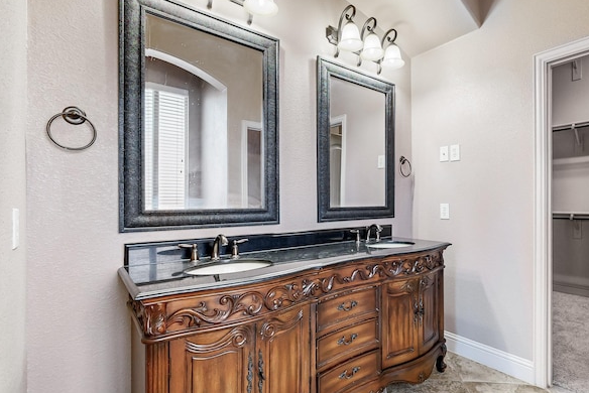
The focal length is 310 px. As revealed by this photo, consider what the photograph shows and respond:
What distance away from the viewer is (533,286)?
2.00 metres

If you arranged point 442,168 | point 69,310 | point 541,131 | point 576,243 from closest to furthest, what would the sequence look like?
point 69,310, point 541,131, point 442,168, point 576,243

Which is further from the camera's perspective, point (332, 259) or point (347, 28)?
point (347, 28)

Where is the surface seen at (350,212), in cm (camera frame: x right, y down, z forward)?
(40, 11, 223)

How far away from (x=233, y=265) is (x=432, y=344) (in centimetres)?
136

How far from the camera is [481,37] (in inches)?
89.2

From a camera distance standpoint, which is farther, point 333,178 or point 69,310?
point 333,178

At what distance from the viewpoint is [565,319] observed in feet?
9.66

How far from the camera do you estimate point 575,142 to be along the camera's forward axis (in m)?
3.61

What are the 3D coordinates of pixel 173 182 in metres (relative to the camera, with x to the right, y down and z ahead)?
(-0.58, -0.06, 1.52)

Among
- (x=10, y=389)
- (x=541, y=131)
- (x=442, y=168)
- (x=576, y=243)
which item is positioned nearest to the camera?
(x=10, y=389)

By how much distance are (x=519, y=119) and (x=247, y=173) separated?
1.80 m

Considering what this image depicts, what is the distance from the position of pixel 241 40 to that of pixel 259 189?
83cm

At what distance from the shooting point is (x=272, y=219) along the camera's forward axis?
72.2 inches

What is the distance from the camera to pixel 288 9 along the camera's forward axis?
6.42 ft

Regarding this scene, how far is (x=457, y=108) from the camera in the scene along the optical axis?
2.39 metres

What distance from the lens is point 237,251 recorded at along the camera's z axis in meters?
1.63

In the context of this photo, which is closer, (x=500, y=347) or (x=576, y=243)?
(x=500, y=347)

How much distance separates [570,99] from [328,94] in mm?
3182

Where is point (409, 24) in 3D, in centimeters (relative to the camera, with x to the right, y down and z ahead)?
(86, -129, 238)

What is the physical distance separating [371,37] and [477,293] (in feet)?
6.44

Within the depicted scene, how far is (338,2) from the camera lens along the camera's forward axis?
221 cm

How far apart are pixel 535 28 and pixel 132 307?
273 centimetres
